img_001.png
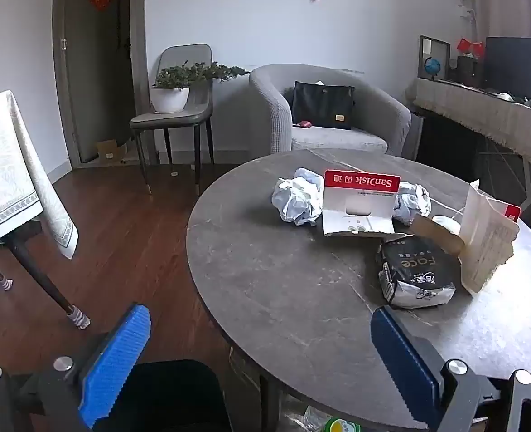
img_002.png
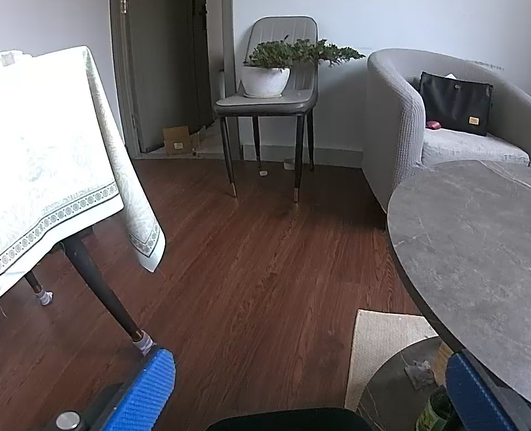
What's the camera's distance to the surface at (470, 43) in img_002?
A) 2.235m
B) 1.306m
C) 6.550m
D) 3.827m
B
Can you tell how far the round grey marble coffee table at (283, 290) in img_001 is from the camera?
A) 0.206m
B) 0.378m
A
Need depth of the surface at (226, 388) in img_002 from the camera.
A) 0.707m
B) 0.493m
A
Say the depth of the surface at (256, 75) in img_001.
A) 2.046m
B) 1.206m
B
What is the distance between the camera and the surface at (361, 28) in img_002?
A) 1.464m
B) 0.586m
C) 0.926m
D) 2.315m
A
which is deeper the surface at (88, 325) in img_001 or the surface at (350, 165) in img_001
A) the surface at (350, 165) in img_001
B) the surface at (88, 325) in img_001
B
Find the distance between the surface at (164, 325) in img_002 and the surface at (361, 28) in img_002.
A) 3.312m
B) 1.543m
B
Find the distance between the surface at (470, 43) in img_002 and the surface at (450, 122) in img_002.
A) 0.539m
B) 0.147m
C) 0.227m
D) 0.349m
A
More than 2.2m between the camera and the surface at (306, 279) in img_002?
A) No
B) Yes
A
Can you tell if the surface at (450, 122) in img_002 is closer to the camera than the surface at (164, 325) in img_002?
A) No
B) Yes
A
